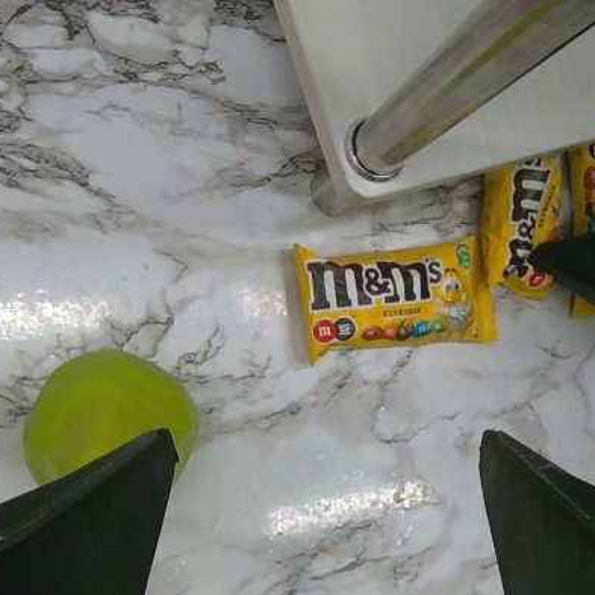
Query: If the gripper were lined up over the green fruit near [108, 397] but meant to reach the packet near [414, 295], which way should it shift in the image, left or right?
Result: right
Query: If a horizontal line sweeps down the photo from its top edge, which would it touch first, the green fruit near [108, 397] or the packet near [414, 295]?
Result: the packet
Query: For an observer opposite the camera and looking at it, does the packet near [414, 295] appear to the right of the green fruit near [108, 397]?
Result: no
